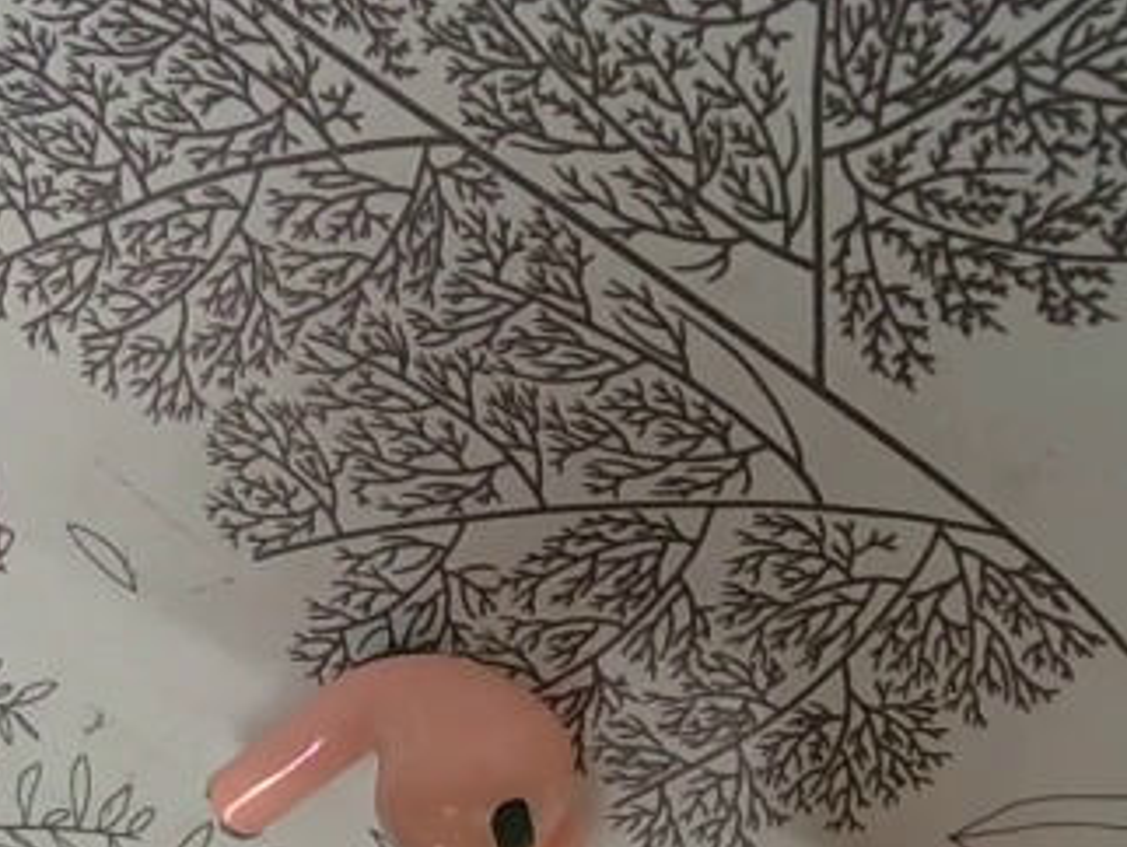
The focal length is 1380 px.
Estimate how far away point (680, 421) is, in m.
0.095
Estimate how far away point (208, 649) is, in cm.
11.5
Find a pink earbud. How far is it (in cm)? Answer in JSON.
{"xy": [477, 810], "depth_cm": 10.0}
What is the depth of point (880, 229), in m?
0.086
